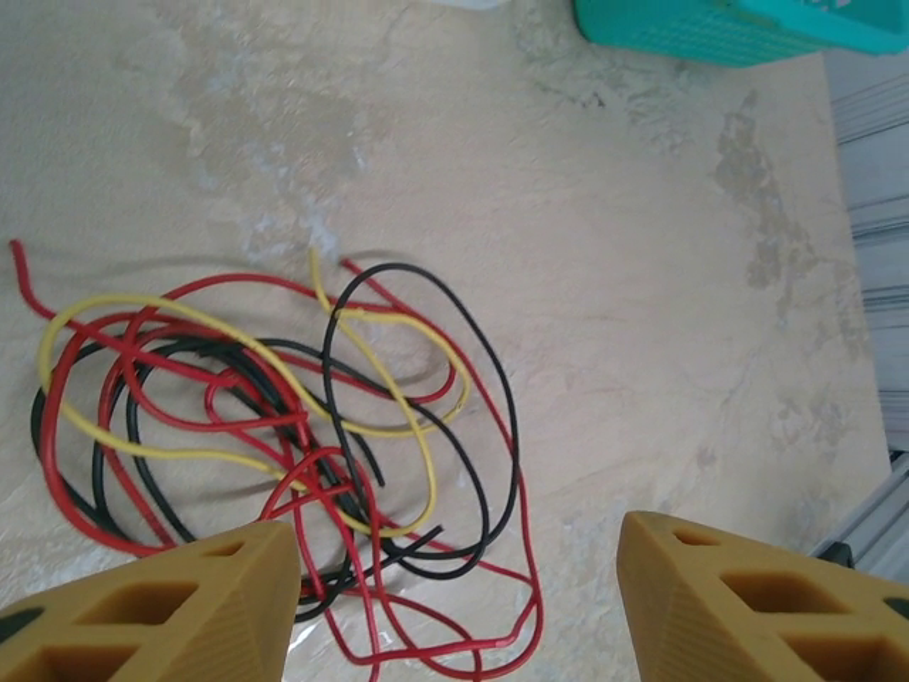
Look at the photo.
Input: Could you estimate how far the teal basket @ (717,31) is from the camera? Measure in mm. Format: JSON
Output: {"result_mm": 326}
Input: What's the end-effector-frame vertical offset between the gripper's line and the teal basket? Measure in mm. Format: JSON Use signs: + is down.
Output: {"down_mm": -92}
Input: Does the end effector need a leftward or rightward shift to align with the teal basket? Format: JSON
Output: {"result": "right"}
